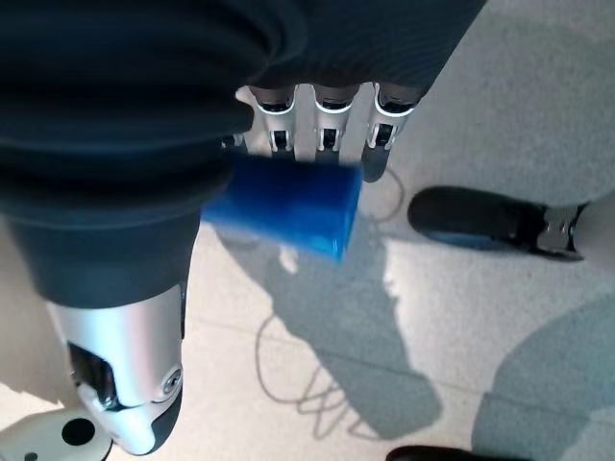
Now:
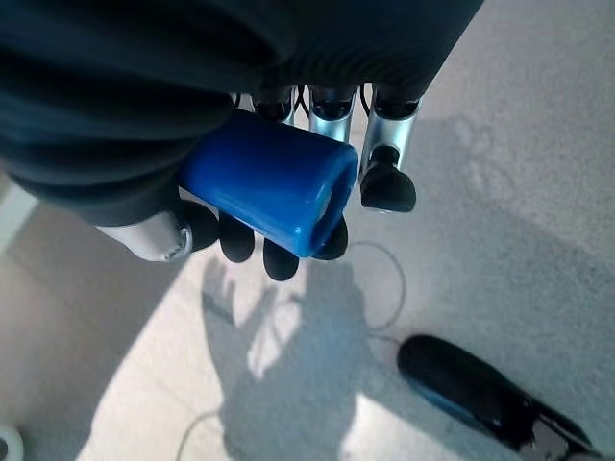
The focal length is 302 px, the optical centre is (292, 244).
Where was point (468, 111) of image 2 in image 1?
out of view
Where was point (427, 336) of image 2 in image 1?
[430, 189]
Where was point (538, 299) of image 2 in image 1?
[526, 115]
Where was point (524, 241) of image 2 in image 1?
[502, 62]
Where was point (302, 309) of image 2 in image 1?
hidden
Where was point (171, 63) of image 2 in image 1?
on the gripper
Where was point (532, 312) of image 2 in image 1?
[523, 130]
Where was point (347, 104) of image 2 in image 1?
on the gripper
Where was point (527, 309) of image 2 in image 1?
[517, 130]
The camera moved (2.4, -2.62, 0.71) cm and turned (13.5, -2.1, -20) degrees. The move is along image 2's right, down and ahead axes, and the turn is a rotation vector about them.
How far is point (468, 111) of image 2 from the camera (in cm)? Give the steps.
Match in image 1: out of view, so can't triangulate
Depth: about 41.5 cm
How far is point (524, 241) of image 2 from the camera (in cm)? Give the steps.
Match in image 1: (502, 62)
Lens distortion: small
Without the rotation = (502, 62) rotated by (-13.5, 2.1, 20) degrees = (537, 220)
Parallax in y = 220 - 241 = -21 px
Pixels from centre = 220 - 244 = -24 px
Depth = (focal length * move down - pixels from centre * move ahead) / parallax = (302 * (-2.62) - (-24) * 0.71) / (-21) = (-791.24 - (-17.04)) / (-21) = -774.2 / (-21) = 36.9 cm
